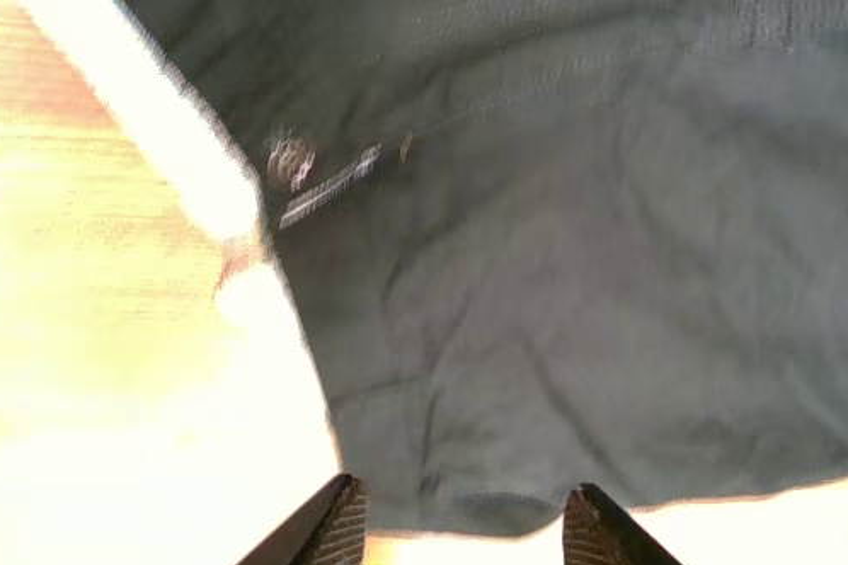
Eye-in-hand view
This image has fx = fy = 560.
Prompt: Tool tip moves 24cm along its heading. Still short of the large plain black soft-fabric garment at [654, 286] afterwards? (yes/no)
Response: no

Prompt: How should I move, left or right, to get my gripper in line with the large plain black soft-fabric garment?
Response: That's right.

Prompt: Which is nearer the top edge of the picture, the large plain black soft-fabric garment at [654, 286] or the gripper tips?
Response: The large plain black soft-fabric garment at [654, 286] is nearer the top of the picture than the gripper tips.

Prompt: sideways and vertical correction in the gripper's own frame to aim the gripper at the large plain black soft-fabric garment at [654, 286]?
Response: You'd move 9.1cm right and 3.7cm down.

